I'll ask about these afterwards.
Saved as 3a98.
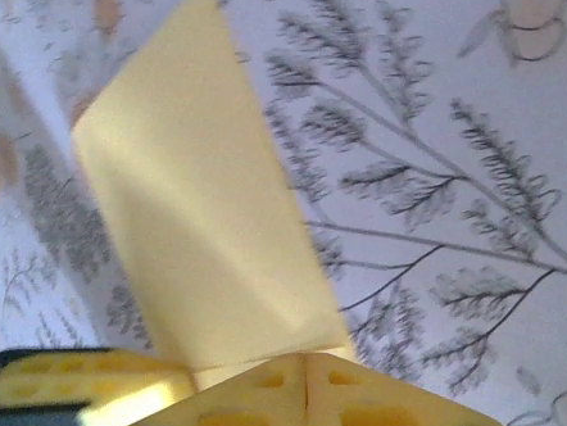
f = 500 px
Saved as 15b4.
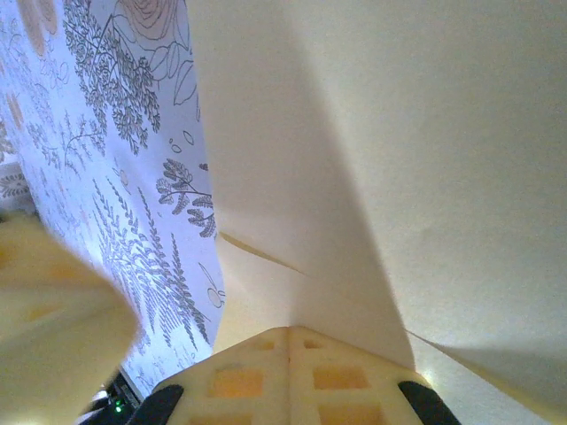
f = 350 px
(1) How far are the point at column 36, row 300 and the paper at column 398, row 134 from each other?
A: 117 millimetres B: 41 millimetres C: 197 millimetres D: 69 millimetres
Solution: D
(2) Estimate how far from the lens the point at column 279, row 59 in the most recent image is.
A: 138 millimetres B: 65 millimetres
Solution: B
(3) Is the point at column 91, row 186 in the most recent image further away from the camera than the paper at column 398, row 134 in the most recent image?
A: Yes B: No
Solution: A
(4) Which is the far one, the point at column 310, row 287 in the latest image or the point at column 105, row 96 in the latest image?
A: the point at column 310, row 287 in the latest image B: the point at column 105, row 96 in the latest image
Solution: B
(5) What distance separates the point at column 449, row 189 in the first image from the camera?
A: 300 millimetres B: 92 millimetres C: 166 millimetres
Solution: B
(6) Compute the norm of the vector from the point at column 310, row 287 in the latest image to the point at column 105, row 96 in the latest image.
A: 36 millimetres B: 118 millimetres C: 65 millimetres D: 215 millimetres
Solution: B
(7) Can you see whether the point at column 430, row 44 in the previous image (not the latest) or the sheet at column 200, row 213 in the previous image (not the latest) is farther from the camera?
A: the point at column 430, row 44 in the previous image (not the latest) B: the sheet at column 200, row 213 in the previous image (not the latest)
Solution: B
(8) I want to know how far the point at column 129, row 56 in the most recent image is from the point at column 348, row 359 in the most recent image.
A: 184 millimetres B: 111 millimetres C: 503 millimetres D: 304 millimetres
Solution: B
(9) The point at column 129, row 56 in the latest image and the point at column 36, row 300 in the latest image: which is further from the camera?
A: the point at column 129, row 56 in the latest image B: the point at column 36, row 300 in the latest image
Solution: A
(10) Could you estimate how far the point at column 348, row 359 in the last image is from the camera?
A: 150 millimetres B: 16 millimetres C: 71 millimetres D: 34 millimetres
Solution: C
